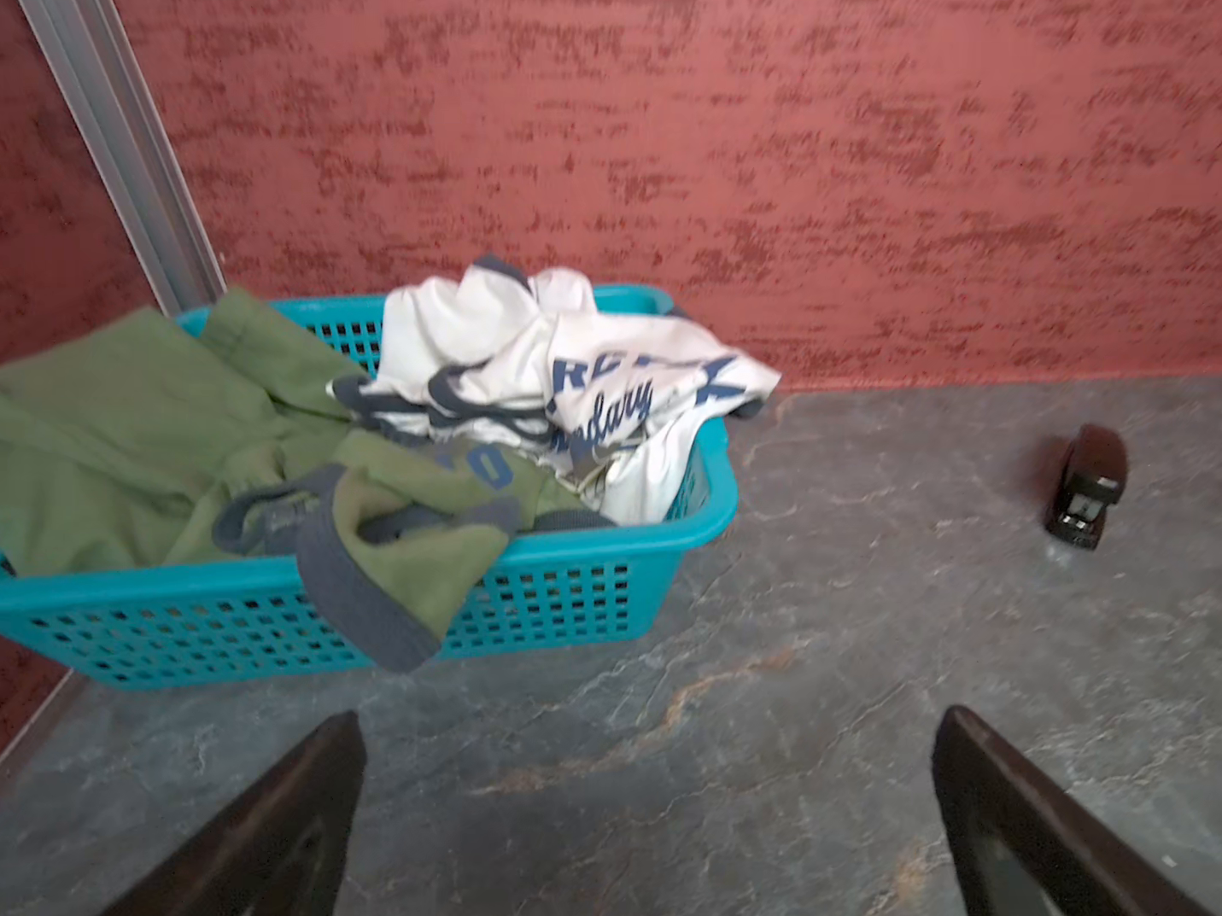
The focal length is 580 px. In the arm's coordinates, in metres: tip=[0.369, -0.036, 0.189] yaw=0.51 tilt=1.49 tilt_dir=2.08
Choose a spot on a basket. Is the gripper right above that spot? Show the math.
Basket: pixel (596, 539)
Going straight down, the gripper lands: below the picture
Gap right in the picture ≈ -0.019 m
Gap up in the picture ≈ 0.118 m
Picture right, in the arm's axes = (cos(yaw), sin(yaw)) = (cos(0.51), sin(0.51)) = (0.873, 0.488)
Picture up, in the arm's axes = (-sin(yaw), cos(yaw)) = (-0.488, 0.873)
Move = gap right × picture right + gap up × picture up = -0.019 × (0.873, 0.488) + 0.118 × (-0.488, 0.873) = (-0.074, 0.094) m
Goal = tip + move = (0.369, -0.036) + (-0.074, 0.094) = (0.295, 0.058) m
Length of the move = √((-0.074)² + 0.094²) = 0.120 m
Lined up (within 0.02 m)? 0.120 ≥ 0.02, so no
